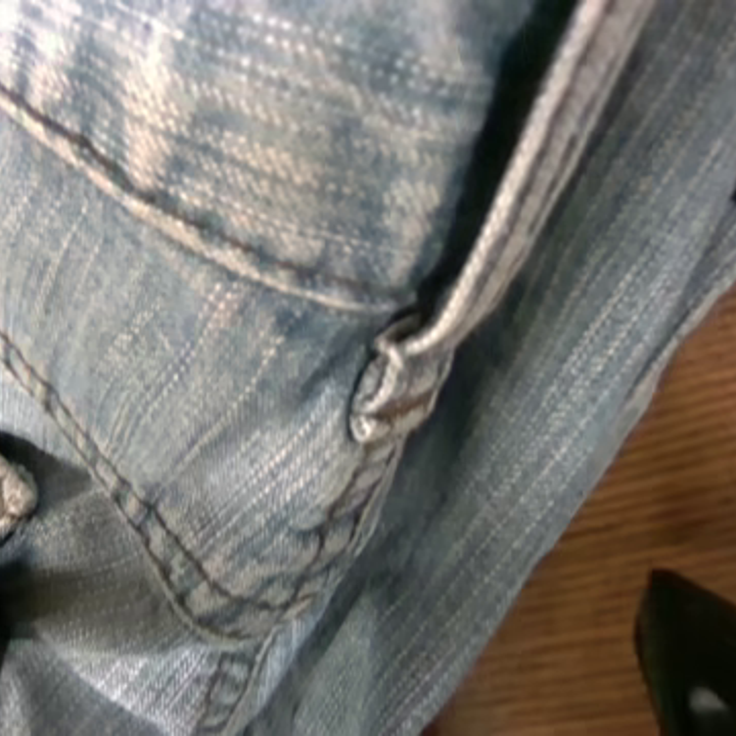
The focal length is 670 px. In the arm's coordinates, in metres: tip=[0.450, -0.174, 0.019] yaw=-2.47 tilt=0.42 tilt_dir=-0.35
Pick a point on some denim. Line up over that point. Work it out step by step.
Denim: pixel (150, 326)
Going straight down, the gripper lands at: (319, 604)
Gap right in the picture ≈ -0.018 m
Gap up in the picture ≈ 0.040 m
Picture right, in the arm's axes = (cos(yaw), sin(yaw)) = (cos(-2.47), sin(-2.47)) = (-0.783, -0.622)
Picture up, in the arm's axes = (-sin(yaw), cos(yaw)) = (0.622, -0.783)
Move = gap right · picture right + gap up · picture up = -0.018 · (-0.783, -0.622) + 0.040 · (0.622, -0.783) = (0.039, -0.020) m
New position = tip + move = (0.450, -0.174) + (0.039, -0.020) = (0.489, -0.194) m
Length of the move = √(0.039² + (-0.020)²) = 0.044 m
Already lined up (within 0.02 m)? 0.044 ≥ 0.02, so no
